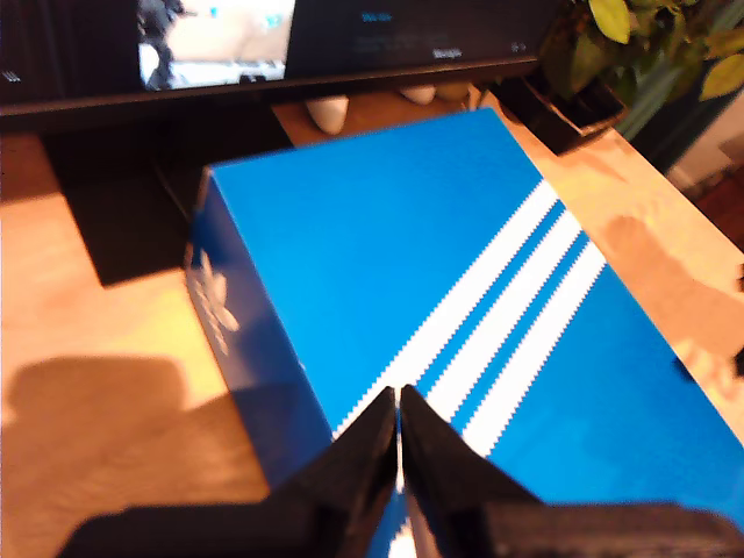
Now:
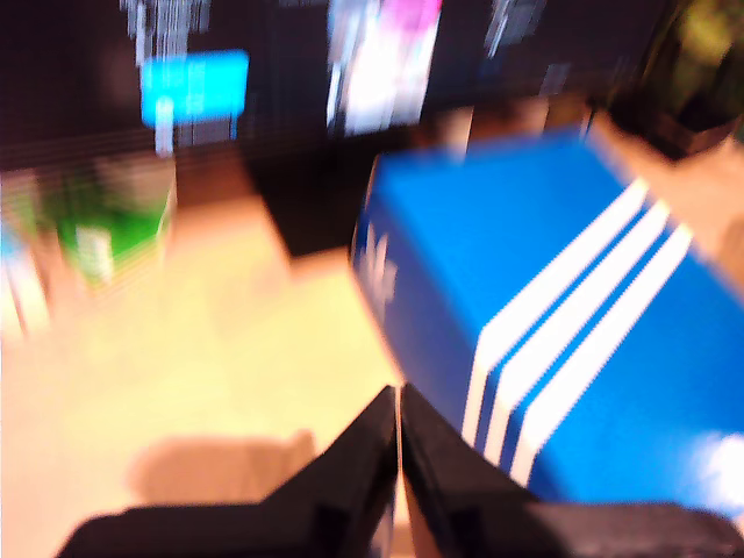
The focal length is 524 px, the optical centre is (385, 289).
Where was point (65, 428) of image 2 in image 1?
out of view
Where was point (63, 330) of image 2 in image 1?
out of view
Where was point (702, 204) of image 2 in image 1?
[583, 204]
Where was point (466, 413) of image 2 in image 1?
hidden
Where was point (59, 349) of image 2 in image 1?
out of view
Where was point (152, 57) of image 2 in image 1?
out of view
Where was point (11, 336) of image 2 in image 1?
out of view
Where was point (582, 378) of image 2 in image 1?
hidden
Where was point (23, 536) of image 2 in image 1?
out of view
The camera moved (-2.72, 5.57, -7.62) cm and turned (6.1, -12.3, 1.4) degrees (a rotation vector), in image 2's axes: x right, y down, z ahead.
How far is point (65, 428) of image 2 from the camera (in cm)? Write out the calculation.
Match in image 1: out of view, so can't triangulate
Depth by eye ≈ 33.5 cm
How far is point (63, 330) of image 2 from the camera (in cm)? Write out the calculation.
Match in image 1: out of view, so can't triangulate
Depth by eye ≈ 37.4 cm
